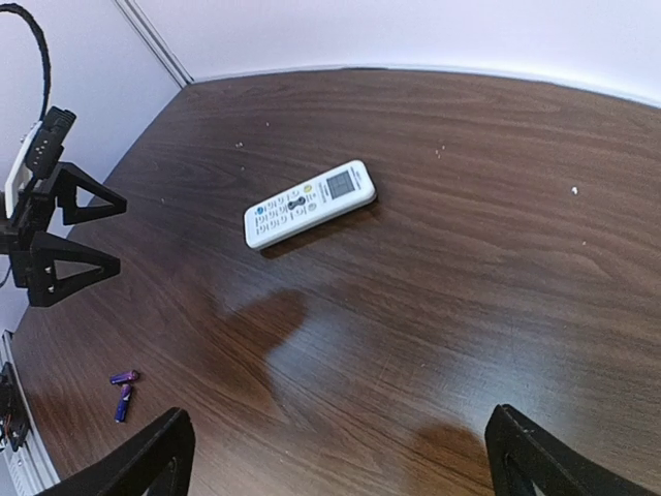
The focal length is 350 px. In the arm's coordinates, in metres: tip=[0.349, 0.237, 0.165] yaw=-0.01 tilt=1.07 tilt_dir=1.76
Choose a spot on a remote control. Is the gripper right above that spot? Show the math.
Remote control: pixel (341, 190)
Going straight down, the gripper lands at: (416, 447)
Error right in the picture ≈ -0.038 m
Error up in the picture ≈ 0.218 m
Picture right, in the arm's axes = (cos(yaw), sin(yaw)) = (cos(-0.01), sin(-0.01)) = (1.000, -0.010)
Picture up, in the arm's axes = (-sin(yaw), cos(yaw)) = (0.010, 1.000)
Move = error right × picture right + error up × picture up = -0.038 × (1.000, -0.010) + 0.218 × (0.010, 1.000) = (-0.036, 0.218) m
Target = tip + move = (0.349, 0.237) + (-0.036, 0.218) = (0.313, 0.455) m
Distance to move = √((-0.036)² + 0.218²) = 0.221 m
Lined up (within 0.02 m)? 0.221 ≥ 0.02, so no
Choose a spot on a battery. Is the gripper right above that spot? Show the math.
Battery: pixel (120, 415)
Going straight down, the gripper lands at: (416, 447)
Error right in the picture ≈ -0.298 m
Error up in the picture ≈ 0.017 m
Picture right, in the arm's axes = (cos(yaw), sin(yaw)) = (cos(-0.01), sin(-0.01)) = (1.000, -0.010)
Picture up, in the arm's axes = (-sin(yaw), cos(yaw)) = (0.010, 1.000)
Move = error right × picture right + error up × picture up = -0.298 × (1.000, -0.010) + 0.017 × (0.010, 1.000) = (-0.298, 0.020) m
Target = tip + move = (0.349, 0.237) + (-0.298, 0.020) = (0.051, 0.257) m
Distance to move = √((-0.298)² + 0.020²) = 0.299 m
Lined up (within 0.02 m)? 0.299 ≥ 0.02, so no
